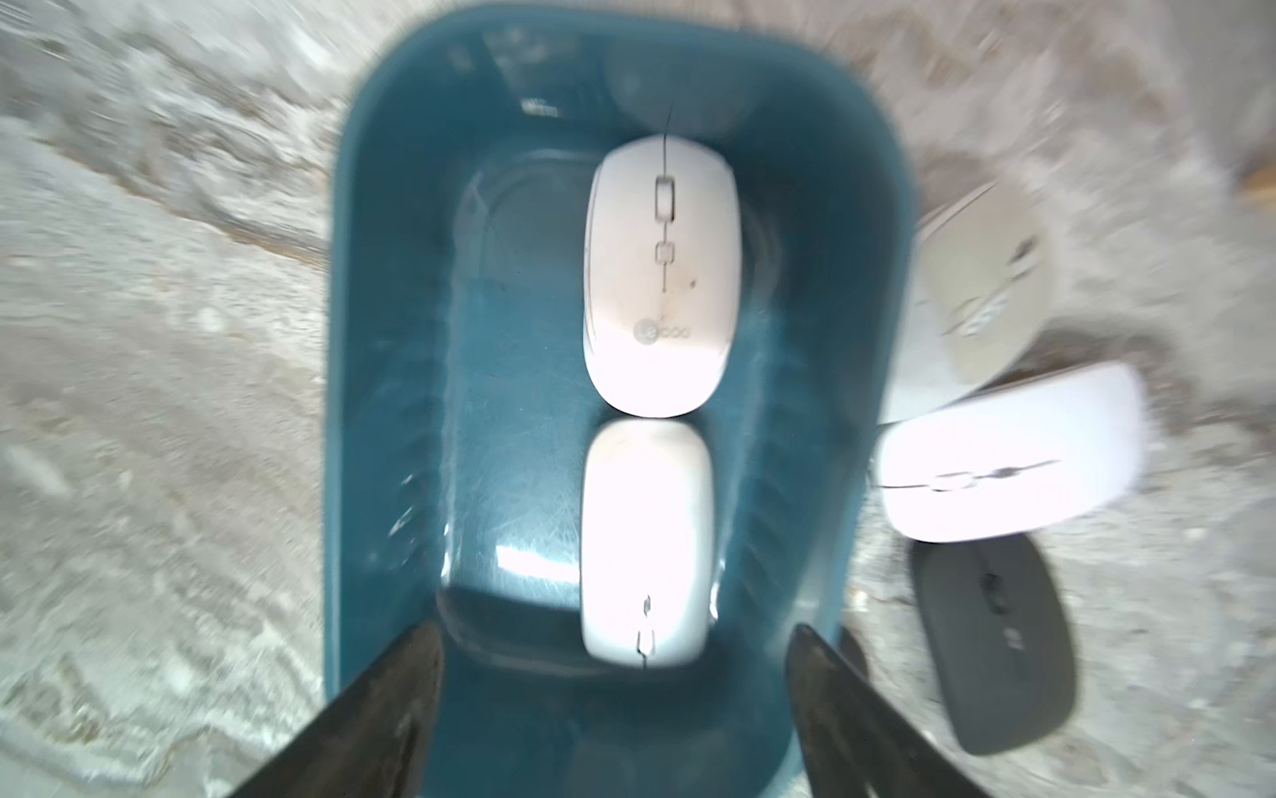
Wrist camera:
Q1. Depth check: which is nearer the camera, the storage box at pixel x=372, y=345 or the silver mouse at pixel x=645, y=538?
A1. The storage box

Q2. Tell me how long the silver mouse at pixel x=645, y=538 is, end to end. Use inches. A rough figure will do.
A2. 4 inches

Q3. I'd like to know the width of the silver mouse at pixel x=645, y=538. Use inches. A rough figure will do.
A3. 2 inches

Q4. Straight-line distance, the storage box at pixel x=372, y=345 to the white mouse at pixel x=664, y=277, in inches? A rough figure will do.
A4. 4 inches

